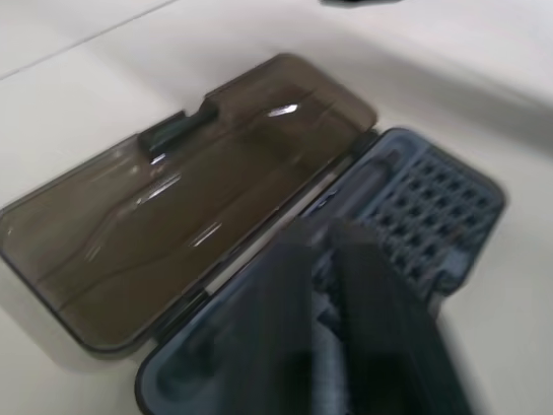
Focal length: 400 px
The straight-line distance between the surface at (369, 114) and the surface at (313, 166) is 6.3 cm.
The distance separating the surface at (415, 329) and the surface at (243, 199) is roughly 14.5 cm.
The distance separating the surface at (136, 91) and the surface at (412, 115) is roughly 18.0 cm.
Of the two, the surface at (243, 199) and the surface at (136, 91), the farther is the surface at (136, 91).
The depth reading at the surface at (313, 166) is 22.1 cm.
